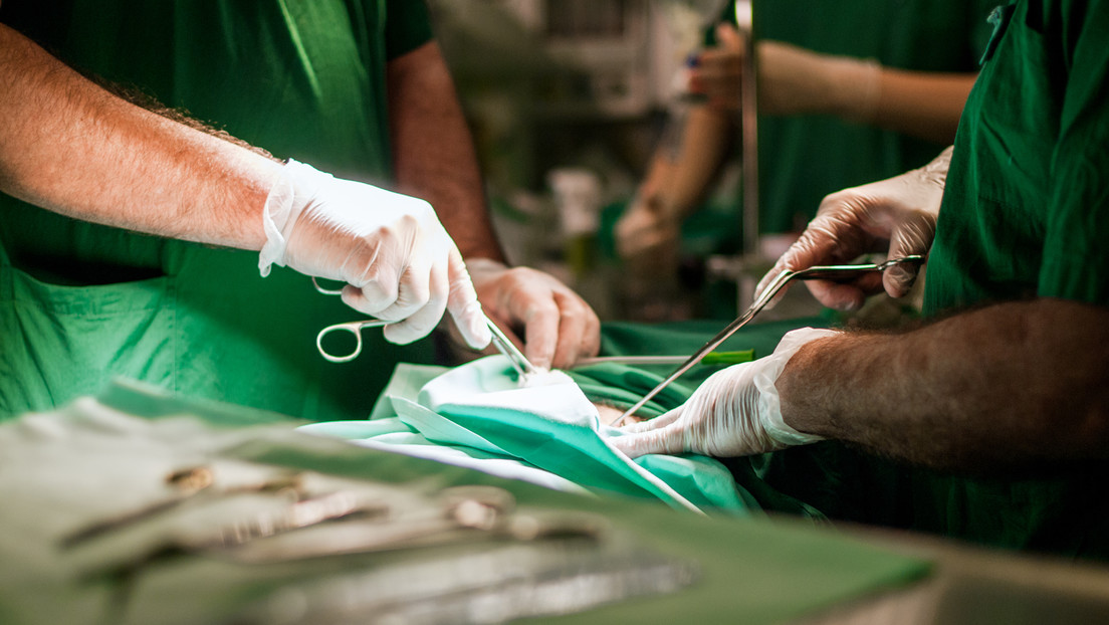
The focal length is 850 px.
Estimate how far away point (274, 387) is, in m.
0.617
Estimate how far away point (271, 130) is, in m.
0.586
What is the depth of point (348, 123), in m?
0.628
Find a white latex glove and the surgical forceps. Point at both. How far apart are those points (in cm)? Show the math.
White latex glove: at (372, 251), depth ≈ 53.5 cm
Surgical forceps: at (760, 303), depth ≈ 58.0 cm
Difference in the image plane ≈ 25.9 cm
Depth difference = 58.0 − 53.5 = 4.5 cm
Straight-line distance = √(difference in the image plane² + depth difference²) = √(25.9² + 4.5²) = 26.3 cm
